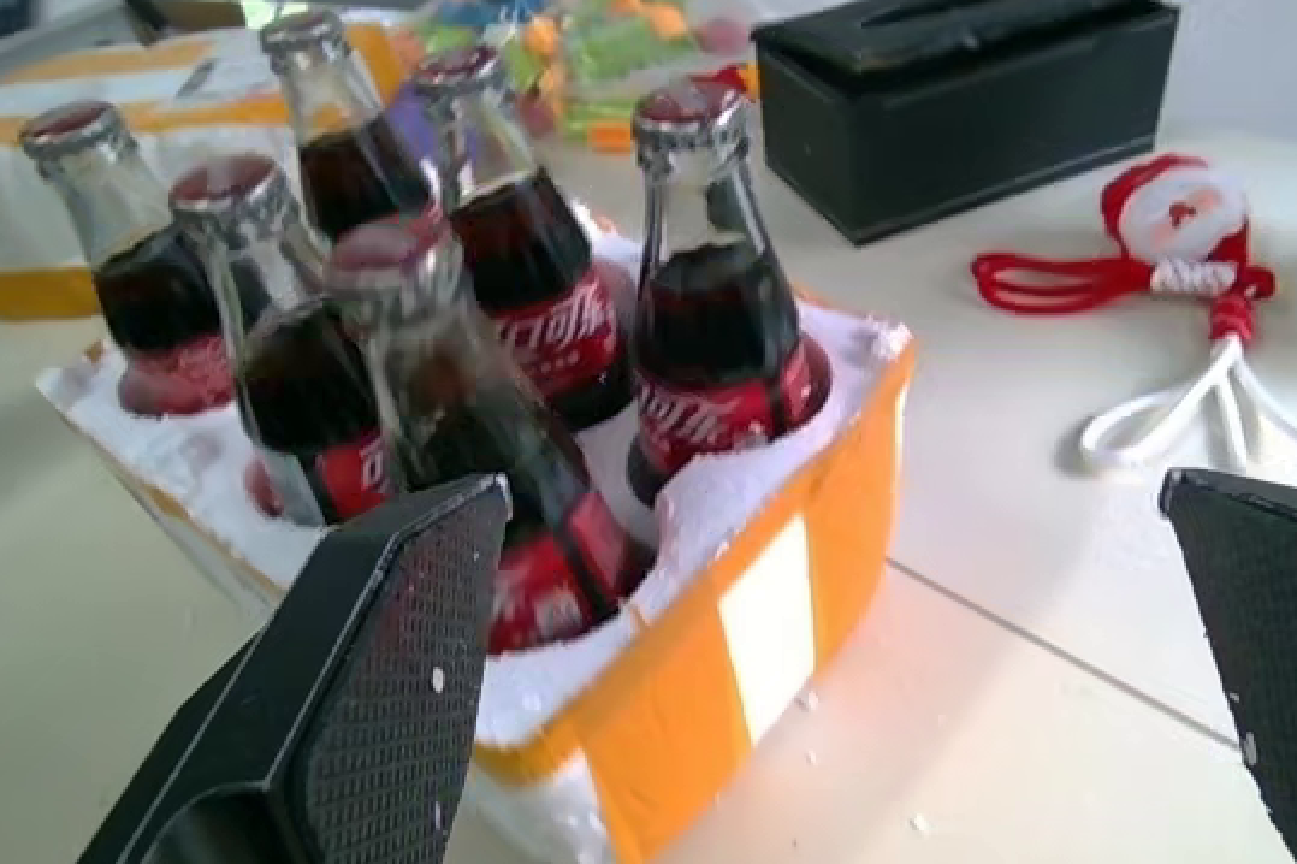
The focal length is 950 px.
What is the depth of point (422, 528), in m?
0.081
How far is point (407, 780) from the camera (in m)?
0.072
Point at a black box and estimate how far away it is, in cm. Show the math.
Pixel: (918, 104)
Opposite edges: (766, 147), (1172, 36)
Size in pixels = √((1172 − 766)² + (147 − 36)²) = 421 px
Physical size ≈ 24.0 cm
Distance from the camera = focal length × physical size / size in pixels = 950 × 24.0 / 421 = 54.2 cm
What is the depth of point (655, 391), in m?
0.267
